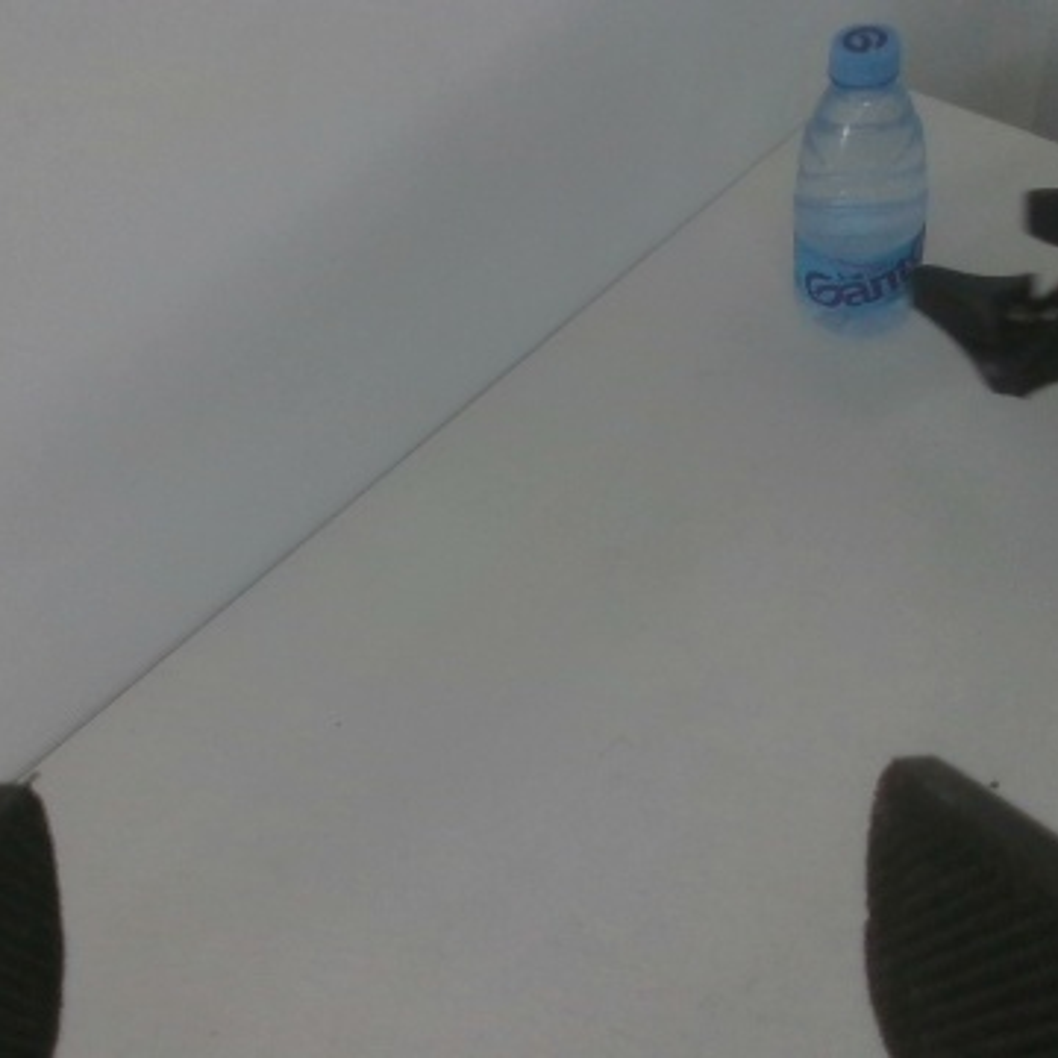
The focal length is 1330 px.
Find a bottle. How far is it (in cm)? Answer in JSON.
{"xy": [865, 136], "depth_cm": 62.8}
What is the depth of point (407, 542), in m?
0.733
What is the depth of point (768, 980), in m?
0.537
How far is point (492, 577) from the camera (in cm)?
70.2
